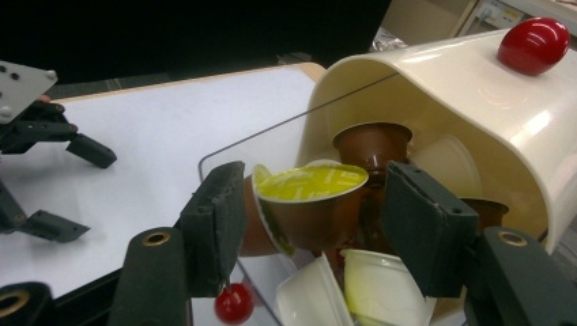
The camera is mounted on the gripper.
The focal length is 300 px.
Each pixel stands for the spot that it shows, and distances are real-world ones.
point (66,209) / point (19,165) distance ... 79 mm
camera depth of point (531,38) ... 136 mm
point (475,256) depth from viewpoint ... 67 mm
